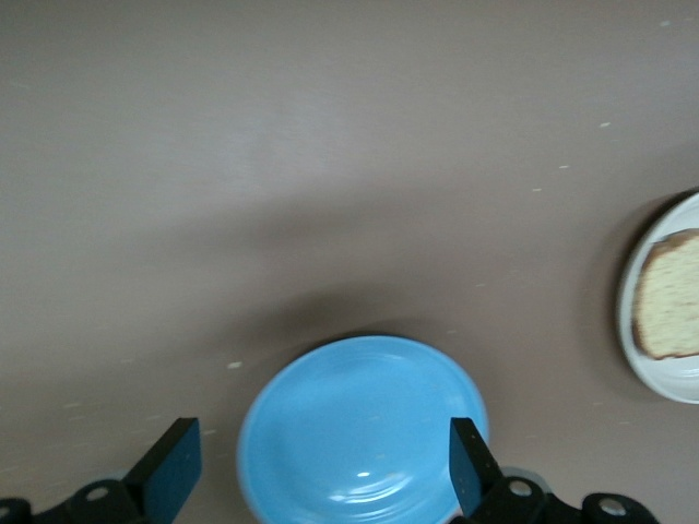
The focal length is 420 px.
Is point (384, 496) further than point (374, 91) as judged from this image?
Yes

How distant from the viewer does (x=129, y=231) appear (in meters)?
0.302

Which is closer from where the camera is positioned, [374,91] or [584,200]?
[374,91]

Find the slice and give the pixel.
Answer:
(668, 295)

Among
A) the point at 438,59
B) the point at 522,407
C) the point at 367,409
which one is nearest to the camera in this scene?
the point at 438,59

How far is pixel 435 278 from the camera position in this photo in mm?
346

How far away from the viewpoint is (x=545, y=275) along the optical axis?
0.361 metres

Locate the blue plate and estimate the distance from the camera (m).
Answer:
[360,426], 0.354 m

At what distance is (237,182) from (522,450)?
346 millimetres

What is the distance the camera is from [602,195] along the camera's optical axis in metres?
0.355

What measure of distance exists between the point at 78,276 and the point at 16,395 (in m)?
0.103

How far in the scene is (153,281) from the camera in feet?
1.022

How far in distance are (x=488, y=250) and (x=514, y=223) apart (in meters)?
0.031

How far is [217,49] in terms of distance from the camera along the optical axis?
28.8cm

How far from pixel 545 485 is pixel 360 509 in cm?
18.2

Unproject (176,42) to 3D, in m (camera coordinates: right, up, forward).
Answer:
(-0.119, 0.152, 0.283)

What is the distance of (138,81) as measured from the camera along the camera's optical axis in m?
0.284

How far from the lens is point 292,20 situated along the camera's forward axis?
292 millimetres

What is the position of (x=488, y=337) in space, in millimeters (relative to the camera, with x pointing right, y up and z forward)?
(117, -62, 364)
